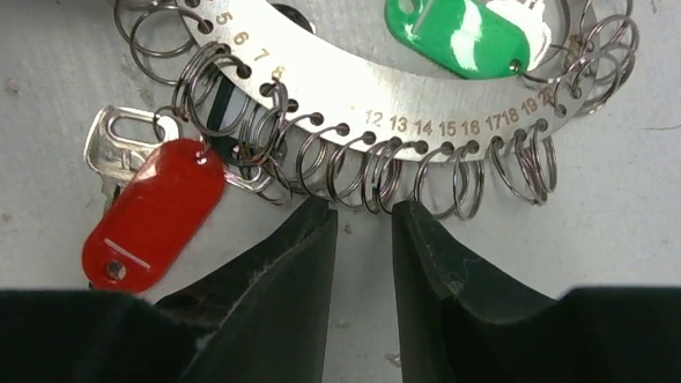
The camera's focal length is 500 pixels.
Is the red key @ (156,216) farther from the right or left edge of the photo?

right

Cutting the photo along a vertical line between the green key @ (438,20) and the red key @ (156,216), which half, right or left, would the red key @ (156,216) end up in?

left

